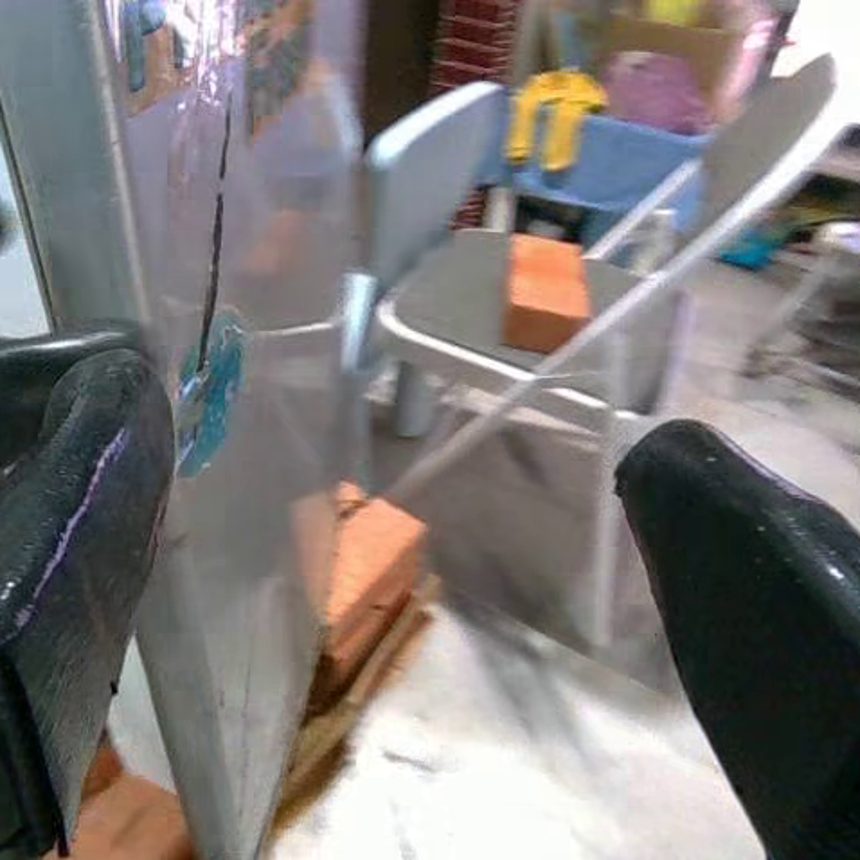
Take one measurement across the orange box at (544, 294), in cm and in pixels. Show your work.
Actual size ≈ 9.7 cm
Edges: (508, 291), (586, 298)
Apparent size = sqrt((586 - 508)^2 + (298 - 291)^2) = 78 px
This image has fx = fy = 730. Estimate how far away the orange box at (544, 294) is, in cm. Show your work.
Depth = focal length * actual size / apparent size = 730 * 9.7 / 78 = 90.8 cm
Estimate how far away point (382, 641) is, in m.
0.925
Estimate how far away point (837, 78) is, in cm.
69.9
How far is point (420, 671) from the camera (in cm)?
96.8
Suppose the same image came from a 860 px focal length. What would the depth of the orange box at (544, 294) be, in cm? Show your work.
Depth = focal length * actual size / apparent size = 860 * 9.7 / 78 = 106.9 cm
